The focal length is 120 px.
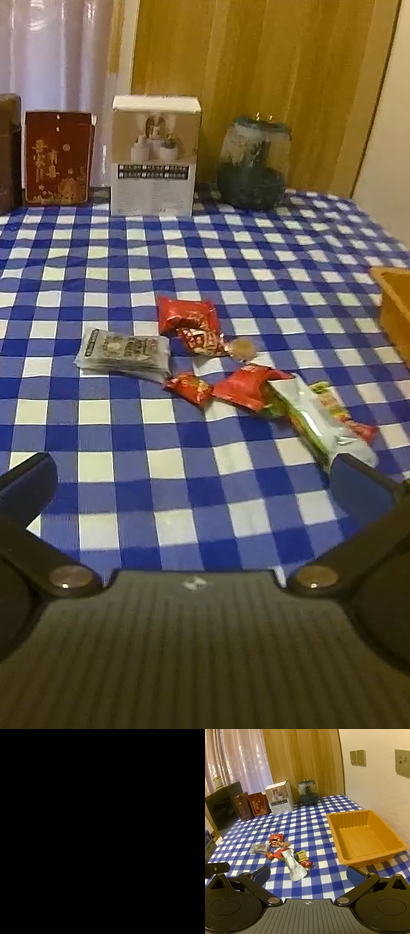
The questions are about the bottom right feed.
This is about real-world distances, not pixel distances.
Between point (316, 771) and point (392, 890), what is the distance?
2.744 ft

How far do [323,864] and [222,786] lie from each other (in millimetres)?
1152

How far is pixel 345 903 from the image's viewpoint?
0.172ft

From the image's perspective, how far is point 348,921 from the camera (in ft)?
0.129

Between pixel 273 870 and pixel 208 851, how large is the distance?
0.900 metres

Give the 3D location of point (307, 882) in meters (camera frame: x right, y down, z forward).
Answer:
(0.001, 0.140, 0.304)

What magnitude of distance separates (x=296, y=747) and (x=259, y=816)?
1.786ft

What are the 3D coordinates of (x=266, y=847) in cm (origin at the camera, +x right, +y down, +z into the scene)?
(-16.5, 6.3, 45.2)

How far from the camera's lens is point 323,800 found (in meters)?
0.803

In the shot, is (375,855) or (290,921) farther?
(375,855)

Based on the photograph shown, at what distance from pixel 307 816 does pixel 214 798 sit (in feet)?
2.963

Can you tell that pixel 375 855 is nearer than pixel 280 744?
Yes

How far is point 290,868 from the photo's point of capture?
332 mm

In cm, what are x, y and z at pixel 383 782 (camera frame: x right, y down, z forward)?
(31.1, -20.4, 38.2)

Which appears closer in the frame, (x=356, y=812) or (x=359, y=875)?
(x=359, y=875)

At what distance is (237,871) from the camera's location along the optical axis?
37.5 centimetres

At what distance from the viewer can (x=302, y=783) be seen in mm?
689

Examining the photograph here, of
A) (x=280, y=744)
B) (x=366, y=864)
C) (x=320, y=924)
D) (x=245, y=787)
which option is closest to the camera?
(x=320, y=924)

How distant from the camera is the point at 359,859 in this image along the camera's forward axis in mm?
262

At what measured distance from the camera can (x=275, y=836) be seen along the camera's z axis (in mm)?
494

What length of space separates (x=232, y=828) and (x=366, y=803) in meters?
0.864

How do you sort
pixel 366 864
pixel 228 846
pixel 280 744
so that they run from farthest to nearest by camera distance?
pixel 280 744 → pixel 228 846 → pixel 366 864

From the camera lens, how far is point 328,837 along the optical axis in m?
0.457
